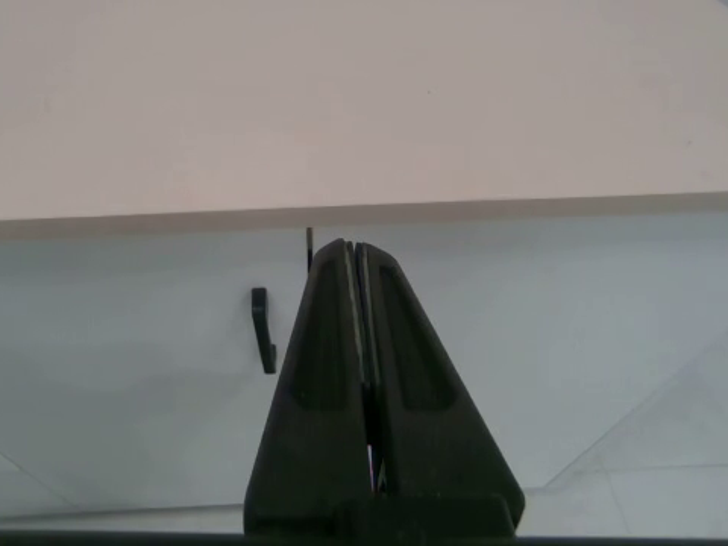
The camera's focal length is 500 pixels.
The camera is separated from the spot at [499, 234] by 0.346 m.
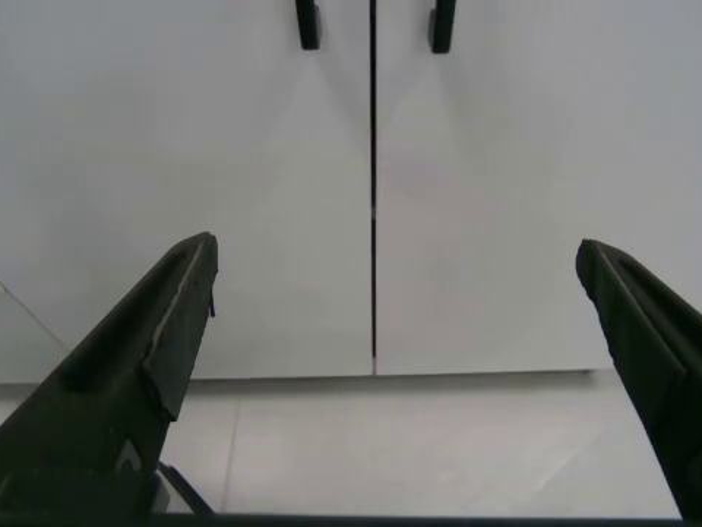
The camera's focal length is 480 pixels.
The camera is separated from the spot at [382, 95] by 0.316 m.
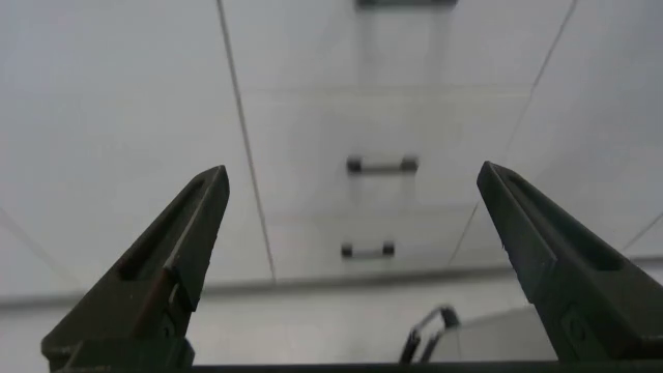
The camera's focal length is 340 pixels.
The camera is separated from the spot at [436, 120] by 0.439 m.
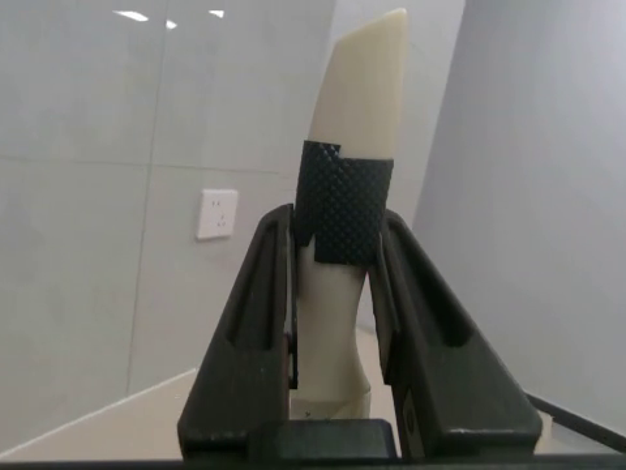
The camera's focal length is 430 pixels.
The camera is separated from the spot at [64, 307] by 0.529 m.
